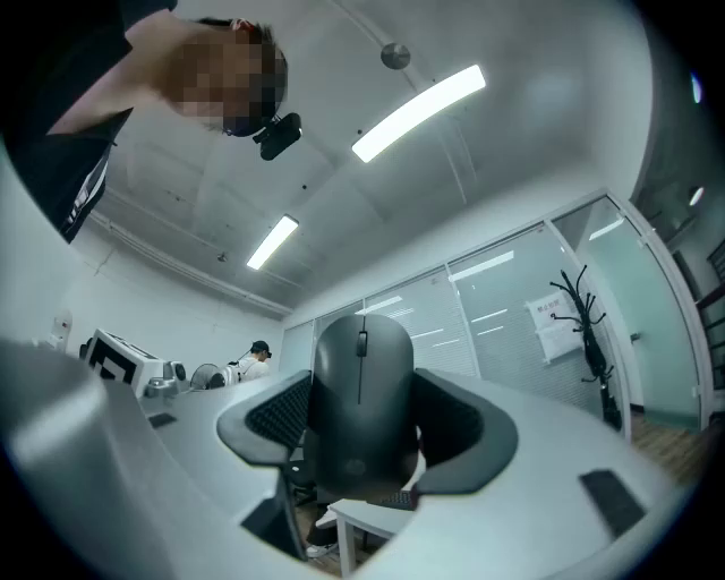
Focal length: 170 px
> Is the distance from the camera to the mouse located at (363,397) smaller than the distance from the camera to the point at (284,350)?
Yes
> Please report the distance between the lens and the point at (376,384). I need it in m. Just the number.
0.081
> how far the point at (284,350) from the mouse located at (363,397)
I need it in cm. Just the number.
339.8
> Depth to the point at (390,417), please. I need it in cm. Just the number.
7.5
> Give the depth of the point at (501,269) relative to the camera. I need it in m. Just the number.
1.184
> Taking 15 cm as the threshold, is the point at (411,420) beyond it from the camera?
No
